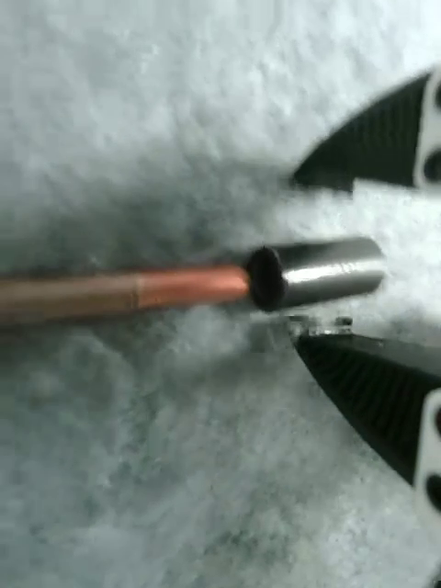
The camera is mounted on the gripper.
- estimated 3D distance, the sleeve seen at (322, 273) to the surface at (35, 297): 7 cm
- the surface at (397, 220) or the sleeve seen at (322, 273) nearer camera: the sleeve seen at (322, 273)
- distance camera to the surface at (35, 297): 9 cm
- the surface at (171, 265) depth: 10 cm
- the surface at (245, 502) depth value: 12 cm
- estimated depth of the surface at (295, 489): 12 cm
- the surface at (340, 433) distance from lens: 13 cm
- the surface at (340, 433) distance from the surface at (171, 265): 8 cm
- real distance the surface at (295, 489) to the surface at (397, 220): 9 cm
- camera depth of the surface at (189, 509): 11 cm
